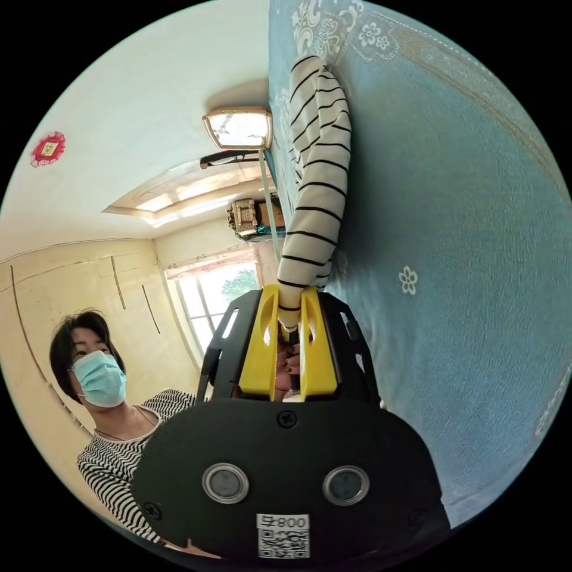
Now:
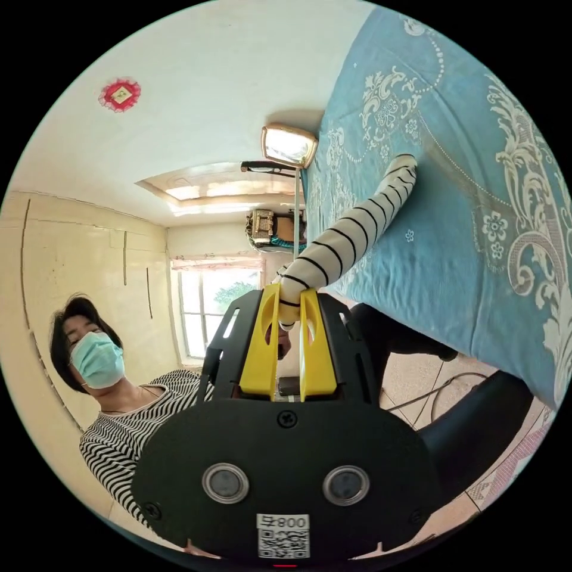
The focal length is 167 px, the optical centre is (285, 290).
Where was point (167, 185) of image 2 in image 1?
[135, 202]
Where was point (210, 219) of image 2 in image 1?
[192, 221]
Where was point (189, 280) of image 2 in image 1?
[187, 286]
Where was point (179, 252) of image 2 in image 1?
[170, 261]
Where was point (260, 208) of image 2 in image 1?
[238, 199]
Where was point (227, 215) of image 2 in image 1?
[207, 213]
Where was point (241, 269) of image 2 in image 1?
[235, 264]
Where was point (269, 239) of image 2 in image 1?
[255, 229]
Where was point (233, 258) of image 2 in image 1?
[225, 254]
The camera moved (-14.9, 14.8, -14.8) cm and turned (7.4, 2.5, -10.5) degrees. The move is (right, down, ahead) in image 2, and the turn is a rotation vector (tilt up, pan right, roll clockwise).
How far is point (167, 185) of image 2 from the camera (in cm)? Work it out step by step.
In image 1: (135, 202)
Lens distortion: too large to triangulate
Estimated depth ≈ 154.5 cm
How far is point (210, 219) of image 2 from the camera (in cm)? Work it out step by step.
In image 1: (192, 221)
Lens distortion: too large to triangulate
Estimated depth ≈ 304.1 cm
